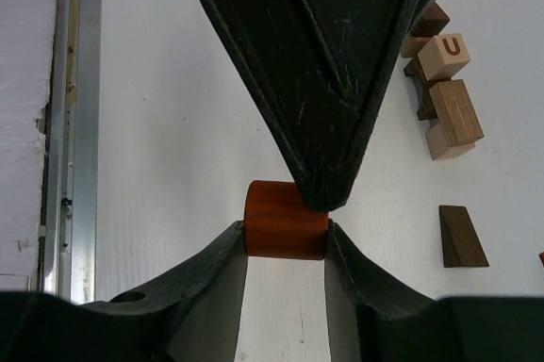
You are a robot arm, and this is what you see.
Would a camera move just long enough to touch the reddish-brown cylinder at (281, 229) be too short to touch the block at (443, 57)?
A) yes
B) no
A)
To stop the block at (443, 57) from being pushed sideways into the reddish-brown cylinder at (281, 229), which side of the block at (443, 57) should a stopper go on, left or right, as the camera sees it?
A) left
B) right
A)
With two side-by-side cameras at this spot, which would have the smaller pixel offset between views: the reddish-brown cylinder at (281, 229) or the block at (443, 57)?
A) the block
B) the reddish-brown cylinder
A)
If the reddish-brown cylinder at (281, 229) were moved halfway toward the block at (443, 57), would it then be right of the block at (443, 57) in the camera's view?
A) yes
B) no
B)
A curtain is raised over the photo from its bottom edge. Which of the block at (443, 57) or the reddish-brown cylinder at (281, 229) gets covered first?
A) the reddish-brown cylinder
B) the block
A)
